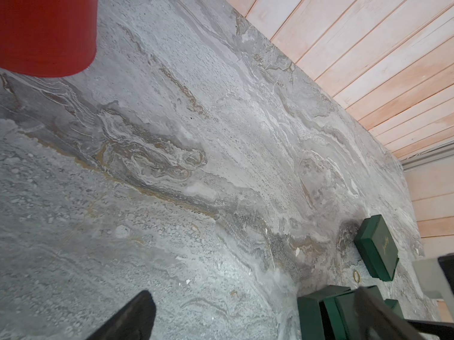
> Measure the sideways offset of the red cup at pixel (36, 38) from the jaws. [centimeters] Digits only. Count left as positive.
14.8
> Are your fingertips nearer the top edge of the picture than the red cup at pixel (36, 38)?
no
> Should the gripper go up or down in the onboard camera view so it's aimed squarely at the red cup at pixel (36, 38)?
up
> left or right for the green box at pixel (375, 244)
right
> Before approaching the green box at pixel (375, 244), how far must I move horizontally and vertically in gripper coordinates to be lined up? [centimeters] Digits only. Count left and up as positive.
[-21.7, -16.4]
